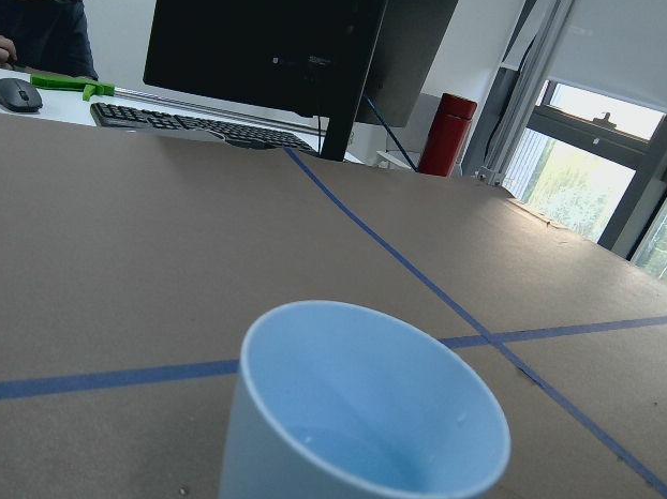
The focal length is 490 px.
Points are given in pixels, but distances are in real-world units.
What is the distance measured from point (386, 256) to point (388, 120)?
58.3 centimetres

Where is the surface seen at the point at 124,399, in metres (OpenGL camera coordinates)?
(-0.087, -0.063, -0.206)

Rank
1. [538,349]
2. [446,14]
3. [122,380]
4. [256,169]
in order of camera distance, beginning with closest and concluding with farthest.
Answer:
1. [122,380]
2. [538,349]
3. [256,169]
4. [446,14]

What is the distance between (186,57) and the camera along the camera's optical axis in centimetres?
65.0

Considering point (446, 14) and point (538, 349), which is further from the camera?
point (446, 14)

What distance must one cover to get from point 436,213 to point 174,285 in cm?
37.6

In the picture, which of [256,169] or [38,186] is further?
[256,169]

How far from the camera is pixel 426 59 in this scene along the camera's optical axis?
0.924 meters

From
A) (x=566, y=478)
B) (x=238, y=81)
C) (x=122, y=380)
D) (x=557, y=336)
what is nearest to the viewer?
(x=122, y=380)

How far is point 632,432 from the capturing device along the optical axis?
29.1cm

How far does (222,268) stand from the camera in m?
0.332

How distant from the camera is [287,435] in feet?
0.465

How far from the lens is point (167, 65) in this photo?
25.31 inches

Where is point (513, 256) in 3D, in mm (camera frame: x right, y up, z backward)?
(191, -7, -526)

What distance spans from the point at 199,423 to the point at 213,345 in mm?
55

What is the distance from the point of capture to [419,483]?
19.5cm

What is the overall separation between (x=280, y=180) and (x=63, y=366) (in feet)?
1.161

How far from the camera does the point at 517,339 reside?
1.170 ft

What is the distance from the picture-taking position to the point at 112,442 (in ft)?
0.610

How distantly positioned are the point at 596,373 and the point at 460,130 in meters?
0.593

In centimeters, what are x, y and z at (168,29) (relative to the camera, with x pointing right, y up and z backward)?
(-20.7, 27.7, -62.1)

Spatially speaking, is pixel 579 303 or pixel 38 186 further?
pixel 579 303

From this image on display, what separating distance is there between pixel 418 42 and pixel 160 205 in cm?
66.1
